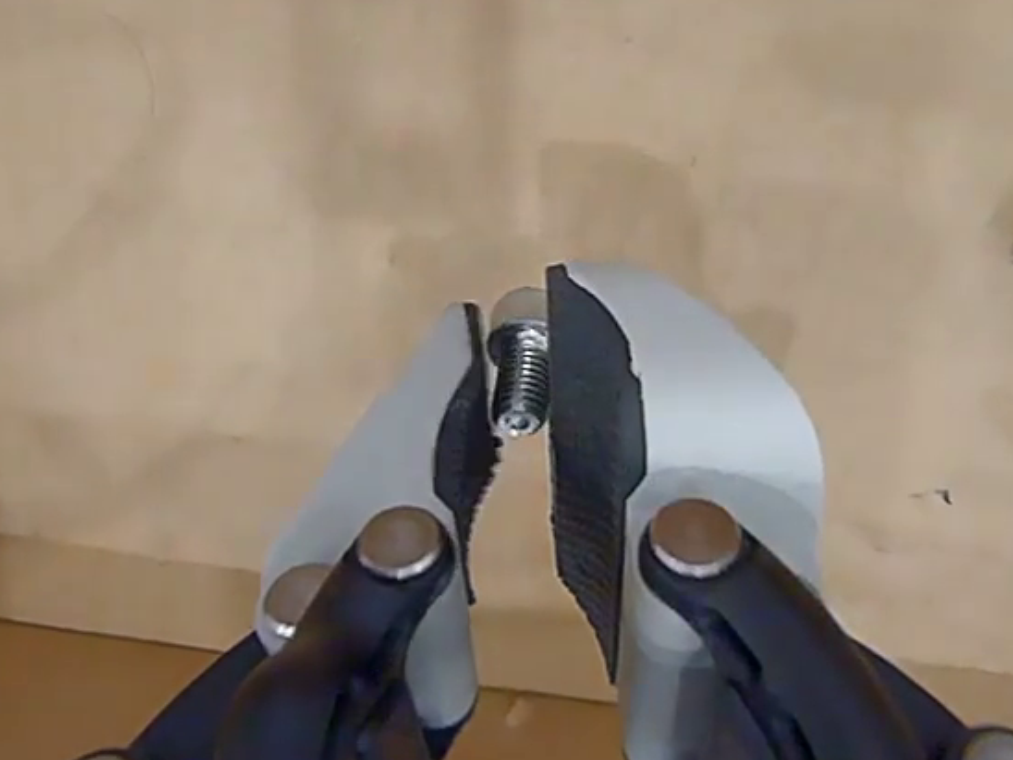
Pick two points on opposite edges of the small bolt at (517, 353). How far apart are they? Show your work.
Real size ≈ 2.2 cm
Endpoints: (516, 291), (520, 437)
Apparent size = √((520 - 516)² + (437 - 291)²) = 146 px
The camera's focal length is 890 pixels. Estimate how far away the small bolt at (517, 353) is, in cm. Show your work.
Distance = focal length × real size / apparent size = 890 × 2.2 / 146 = 13.4 cm
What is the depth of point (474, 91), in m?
0.136
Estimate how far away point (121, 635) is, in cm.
18.8
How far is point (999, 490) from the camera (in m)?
0.171
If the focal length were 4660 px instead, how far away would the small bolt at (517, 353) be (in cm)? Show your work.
Distance = focal length × real size / apparent size = 4660 × 2.2 / 146 = 70.2 cm
